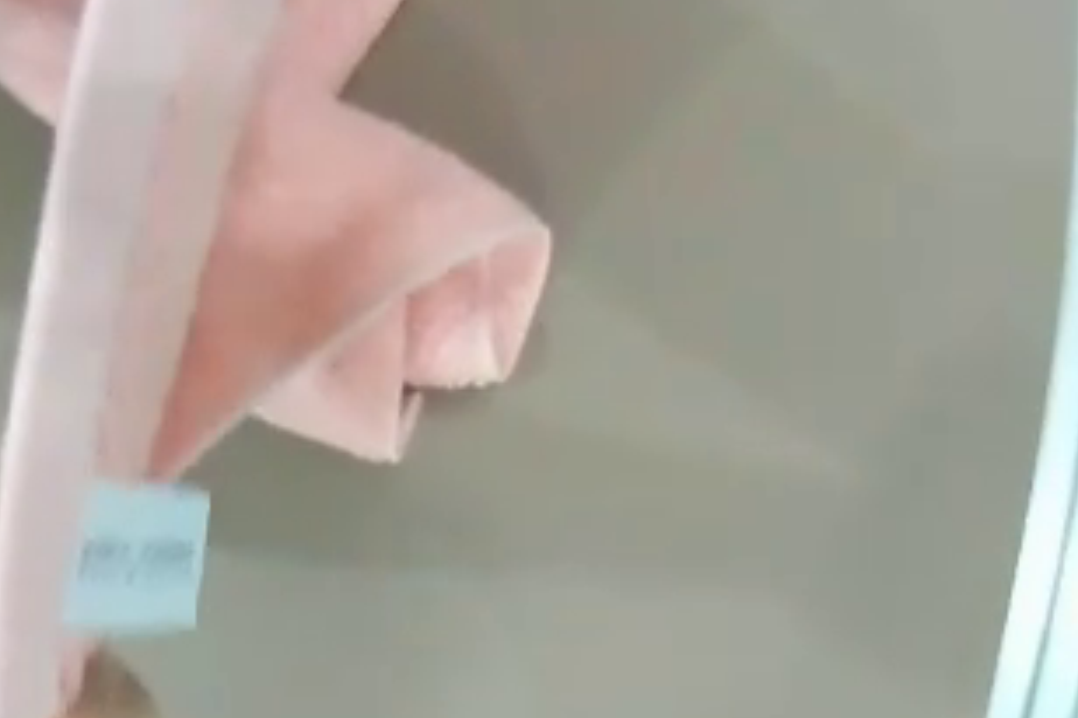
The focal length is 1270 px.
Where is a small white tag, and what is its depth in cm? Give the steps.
Position in the image: (138, 551)
Endpoints: (129, 634), (146, 488)
Span in the image = √((146 - 129)² + (634 - 488)²) = 147 px
Physical span ≈ 2.7 cm
Distance = focal length · physical span / span in the image = 1270 · 2.7 / 147 = 23.3 cm
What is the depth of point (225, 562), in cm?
62.4
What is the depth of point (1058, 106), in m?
0.50
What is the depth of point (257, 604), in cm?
62.2
